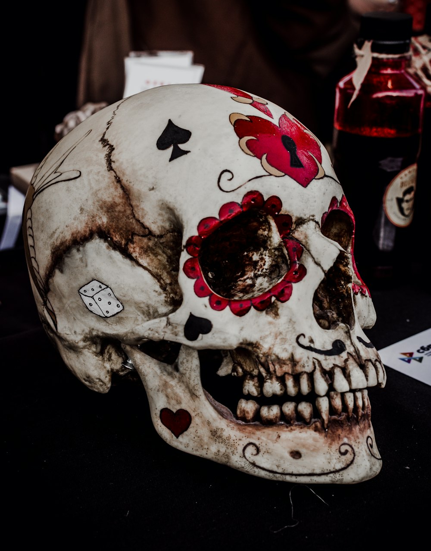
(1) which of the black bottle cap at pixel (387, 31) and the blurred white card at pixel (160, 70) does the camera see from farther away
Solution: the blurred white card
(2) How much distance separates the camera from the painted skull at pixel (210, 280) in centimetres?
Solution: 45.6 centimeters
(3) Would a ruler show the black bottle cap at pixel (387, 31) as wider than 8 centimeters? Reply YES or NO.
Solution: NO
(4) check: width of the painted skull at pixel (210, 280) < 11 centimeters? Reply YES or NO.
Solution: NO
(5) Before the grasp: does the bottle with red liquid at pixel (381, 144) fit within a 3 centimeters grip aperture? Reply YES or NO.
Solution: NO
